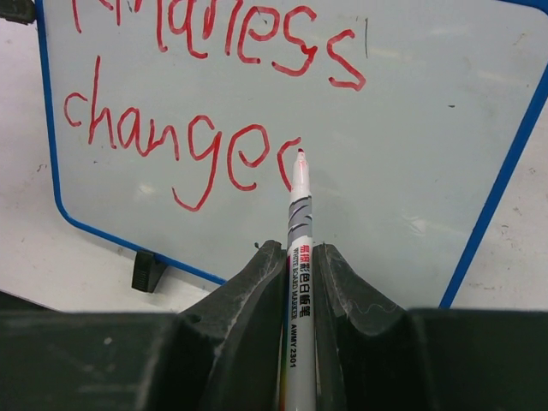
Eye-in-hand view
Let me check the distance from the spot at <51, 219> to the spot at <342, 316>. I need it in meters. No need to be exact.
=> 0.34
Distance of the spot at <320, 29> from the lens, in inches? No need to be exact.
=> 7
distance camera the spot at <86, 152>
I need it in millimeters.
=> 279
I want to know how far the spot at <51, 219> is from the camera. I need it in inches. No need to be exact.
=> 13
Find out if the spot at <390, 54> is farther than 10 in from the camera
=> no
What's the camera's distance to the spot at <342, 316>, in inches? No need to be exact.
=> 3
